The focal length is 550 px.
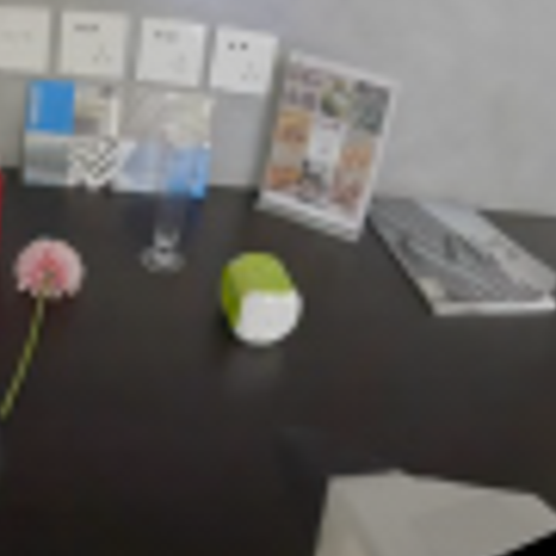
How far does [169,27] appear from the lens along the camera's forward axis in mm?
630

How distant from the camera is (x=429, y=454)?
423mm

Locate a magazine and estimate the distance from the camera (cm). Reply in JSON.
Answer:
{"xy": [460, 256], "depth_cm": 73.3}

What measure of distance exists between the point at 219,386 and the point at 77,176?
0.385 meters

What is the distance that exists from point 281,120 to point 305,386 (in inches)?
15.11

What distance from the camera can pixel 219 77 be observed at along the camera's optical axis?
2.247ft

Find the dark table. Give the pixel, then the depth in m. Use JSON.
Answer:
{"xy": [454, 367], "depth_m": 0.531}

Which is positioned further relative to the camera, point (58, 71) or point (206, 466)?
point (58, 71)

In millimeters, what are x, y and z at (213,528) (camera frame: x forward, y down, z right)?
(323, 163, -31)

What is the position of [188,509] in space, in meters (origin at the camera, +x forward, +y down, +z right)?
(0.331, 0.154, -0.049)

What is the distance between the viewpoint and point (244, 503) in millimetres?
346

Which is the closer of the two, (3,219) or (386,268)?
(3,219)

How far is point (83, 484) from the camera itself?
32.1cm

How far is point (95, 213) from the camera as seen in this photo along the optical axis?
2.044 feet

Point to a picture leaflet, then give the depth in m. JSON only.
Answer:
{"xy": [324, 145], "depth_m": 0.695}

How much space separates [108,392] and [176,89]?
1.448 feet

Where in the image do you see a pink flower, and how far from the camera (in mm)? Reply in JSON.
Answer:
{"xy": [46, 268], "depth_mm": 463}

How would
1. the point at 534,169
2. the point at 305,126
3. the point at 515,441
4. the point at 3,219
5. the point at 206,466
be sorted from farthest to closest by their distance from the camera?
the point at 534,169, the point at 305,126, the point at 3,219, the point at 515,441, the point at 206,466

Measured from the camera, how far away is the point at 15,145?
0.656m

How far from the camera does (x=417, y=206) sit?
85.9cm

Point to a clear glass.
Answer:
(169, 225)

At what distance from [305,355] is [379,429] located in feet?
0.339
